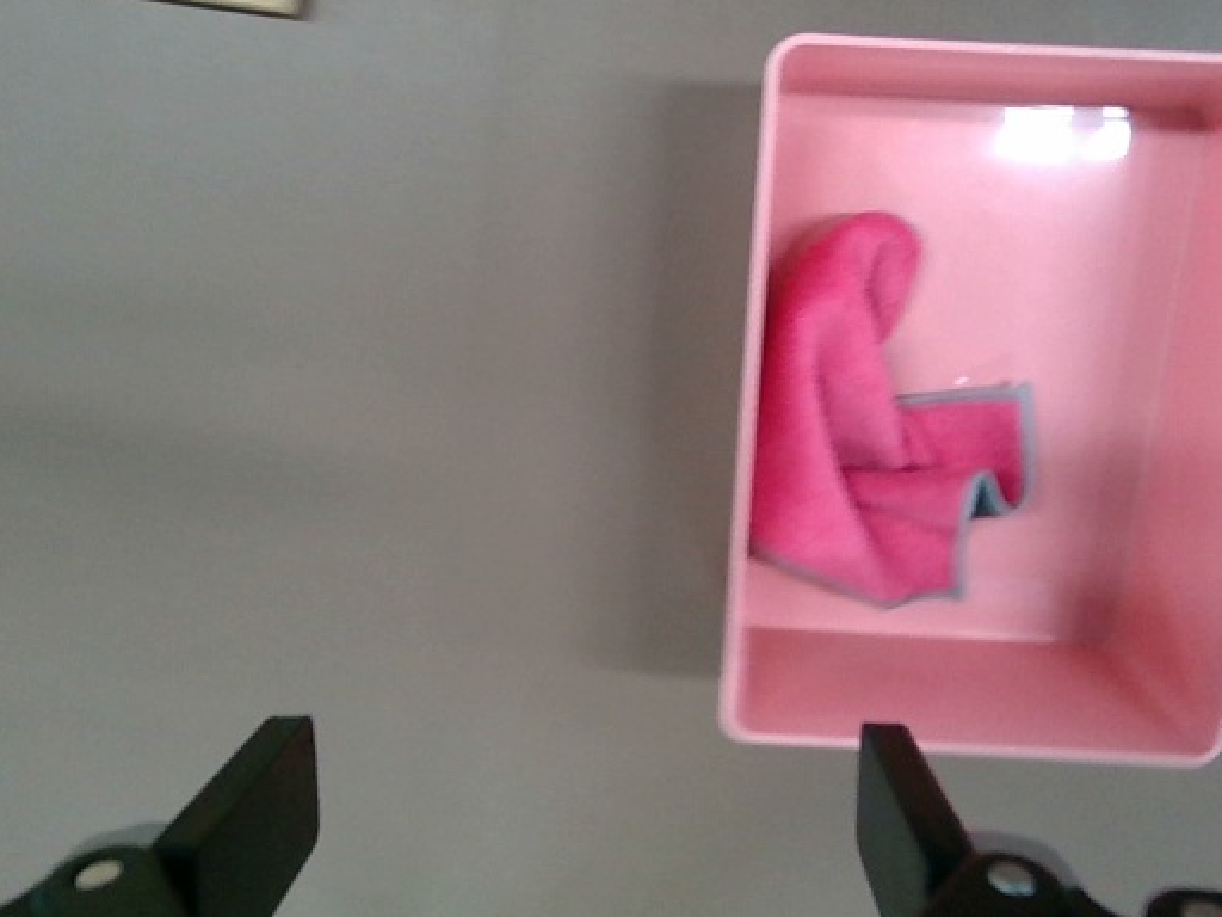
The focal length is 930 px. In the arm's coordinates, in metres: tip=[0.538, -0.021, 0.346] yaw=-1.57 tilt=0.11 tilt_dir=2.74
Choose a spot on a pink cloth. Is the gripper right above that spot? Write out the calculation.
Pink cloth: at (872, 481)
Where the gripper would land: (658, 377)
Offset right in the picture ~ 0.117 m
Offset up in the picture ~ -0.057 m
Picture right, in the arm's axes = (cos(yaw), sin(yaw)) = (cos(-1.57), sin(-1.57)) = (0.001, -1.000)
Picture up, in the arm's axes = (-sin(yaw), cos(yaw)) = (1.000, 0.001)
Move = offset right * picture right + offset up * picture up = 0.117 * (0.001, -1.000) + (-0.057) * (1.000, 0.001) = (-0.057, -0.117) m
Target = tip + move = (0.538, -0.021) + (-0.057, -0.117) = (0.481, -0.138) m
Distance to move = sqrt((-0.057)**2 + (-0.117)**2) = 0.130 m
Lined up (within 0.02 m)? 0.130 >= 0.02, so no
